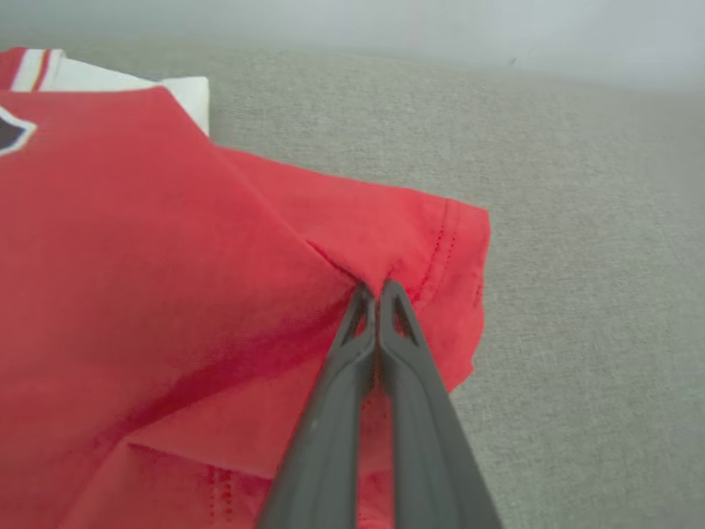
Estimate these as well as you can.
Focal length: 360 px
Find the depth of point <219, 123>. I need it in millimeters. Answer in a sentence.
The depth of point <219, 123> is 180 mm.

How far away from the viewer does point <531, 308> sit in millimeters? Answer in a sentence.
Point <531, 308> has a depth from the camera of 169 mm.

What is the depth value of point <303, 184> in millimeters? Answer in a sentence.
Measured from the camera, point <303, 184> is 172 mm away.

